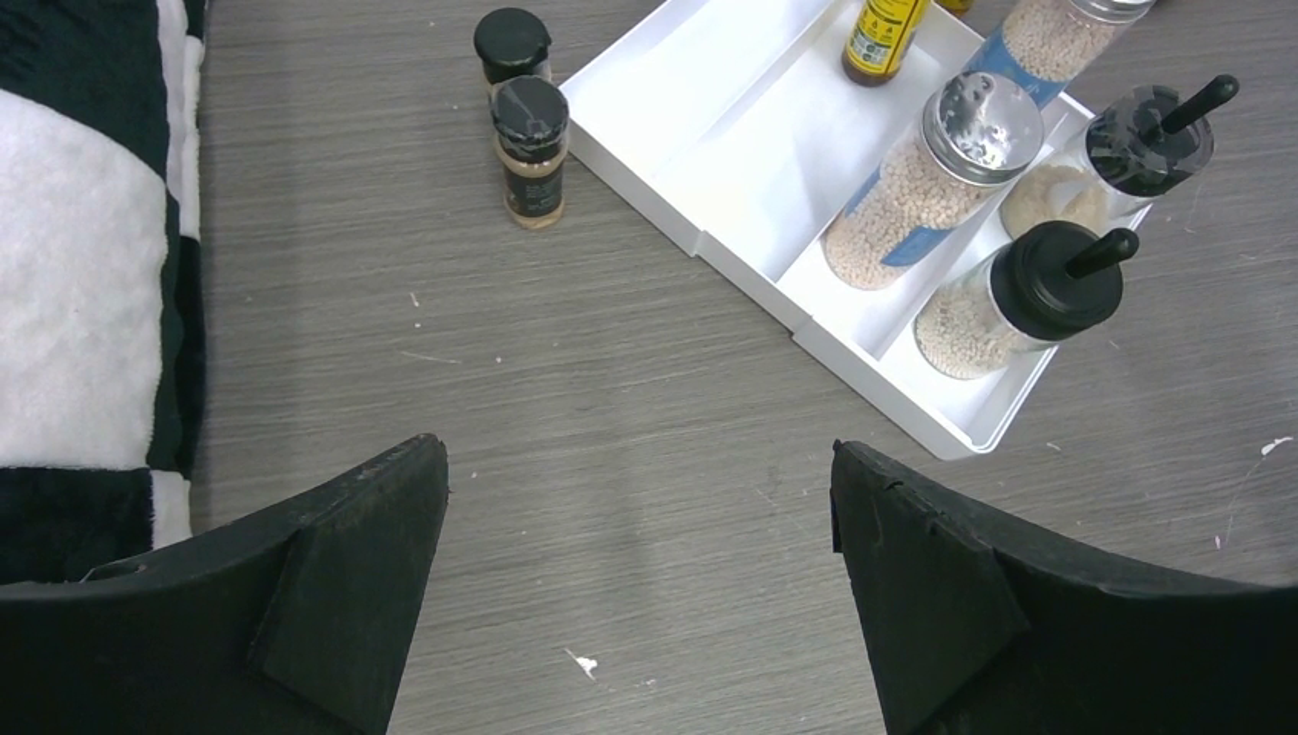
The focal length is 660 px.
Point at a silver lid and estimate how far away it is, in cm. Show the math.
Pixel: (980, 123)
Endpoints: (943, 87), (1023, 167)
Size in pixels = sqrt((1023 - 943)^2 + (167 - 87)^2) = 113 px
Actual size ≈ 5.5 cm
Depth = focal length * actual size / size in pixels = 660 * 5.5 / 113 = 32.1 cm
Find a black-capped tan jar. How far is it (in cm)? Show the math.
Pixel: (528, 106)
Endpoints: (496, 153), (565, 153)
Size in pixels = 565 - 496 = 69 px
Actual size ≈ 3.8 cm
Depth = focal length * actual size / size in pixels = 660 * 3.8 / 69 = 36.3 cm
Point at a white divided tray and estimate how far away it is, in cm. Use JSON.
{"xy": [727, 129], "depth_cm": 47.5}
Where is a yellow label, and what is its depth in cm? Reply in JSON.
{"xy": [871, 54], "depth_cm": 46.4}
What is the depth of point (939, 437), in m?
0.407
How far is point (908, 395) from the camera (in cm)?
39.7
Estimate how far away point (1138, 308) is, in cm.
47.7
